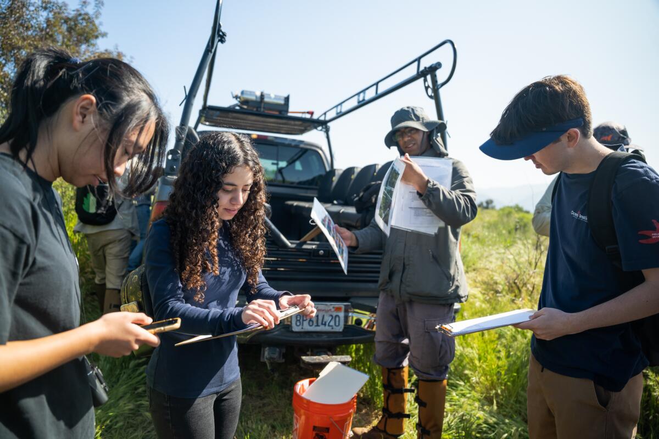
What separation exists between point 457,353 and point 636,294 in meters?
2.65

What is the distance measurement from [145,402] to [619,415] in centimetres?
292

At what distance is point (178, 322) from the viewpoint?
120 cm

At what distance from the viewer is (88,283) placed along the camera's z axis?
502 cm

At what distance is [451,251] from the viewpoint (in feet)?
8.98

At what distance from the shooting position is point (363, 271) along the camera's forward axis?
3.64 metres

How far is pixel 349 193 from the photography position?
439 cm

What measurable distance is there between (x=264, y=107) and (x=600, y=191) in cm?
438

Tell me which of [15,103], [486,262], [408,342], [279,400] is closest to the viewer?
[15,103]

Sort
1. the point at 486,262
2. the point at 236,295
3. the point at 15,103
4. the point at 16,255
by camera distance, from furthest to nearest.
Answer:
1. the point at 486,262
2. the point at 236,295
3. the point at 15,103
4. the point at 16,255

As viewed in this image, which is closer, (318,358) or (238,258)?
(238,258)

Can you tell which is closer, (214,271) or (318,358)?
(214,271)

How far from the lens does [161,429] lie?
166 centimetres

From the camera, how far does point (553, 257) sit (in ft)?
6.04

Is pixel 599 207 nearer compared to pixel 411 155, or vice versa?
pixel 599 207

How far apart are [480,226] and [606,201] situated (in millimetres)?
11829

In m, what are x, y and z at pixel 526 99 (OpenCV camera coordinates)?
(0.78, -0.47, 1.71)

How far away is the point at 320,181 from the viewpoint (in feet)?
17.3

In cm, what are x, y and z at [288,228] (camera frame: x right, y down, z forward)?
(-46, 10, 493)

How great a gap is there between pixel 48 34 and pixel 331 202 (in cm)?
1044

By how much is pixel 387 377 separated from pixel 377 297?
726 millimetres

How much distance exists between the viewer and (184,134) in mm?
3184

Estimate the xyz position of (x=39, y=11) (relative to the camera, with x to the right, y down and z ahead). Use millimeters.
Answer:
(-7222, -5196, 10820)
